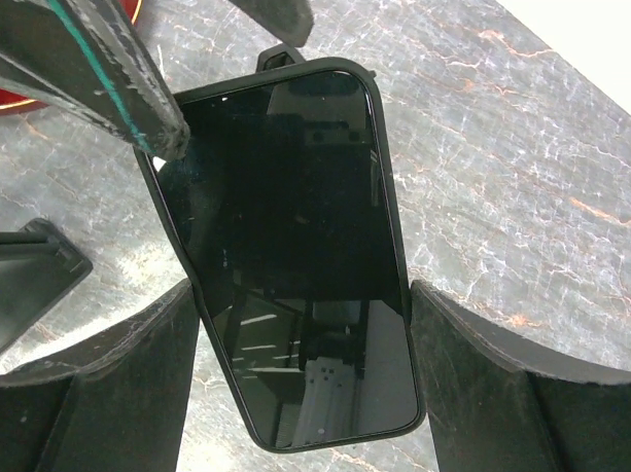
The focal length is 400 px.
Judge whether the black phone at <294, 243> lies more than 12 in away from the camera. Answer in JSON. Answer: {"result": false}
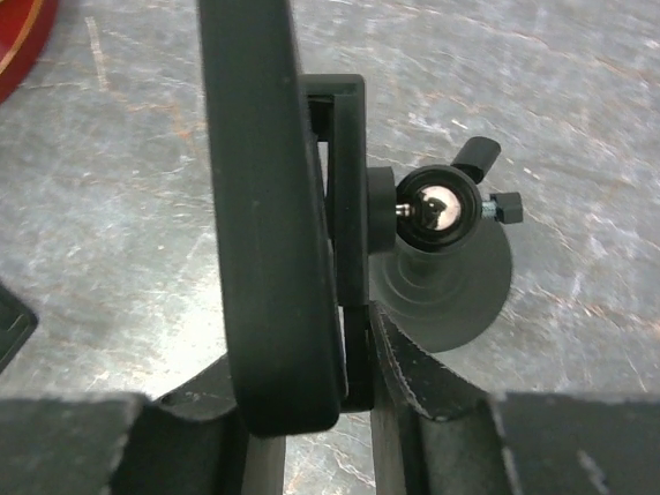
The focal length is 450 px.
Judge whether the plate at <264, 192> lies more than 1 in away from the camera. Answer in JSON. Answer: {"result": true}
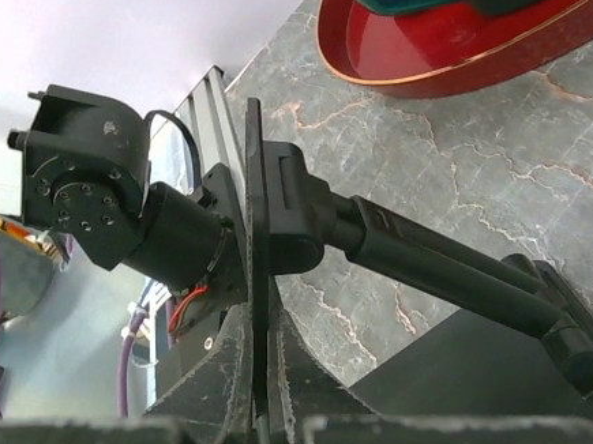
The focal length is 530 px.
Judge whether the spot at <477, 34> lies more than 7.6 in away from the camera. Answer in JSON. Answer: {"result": true}
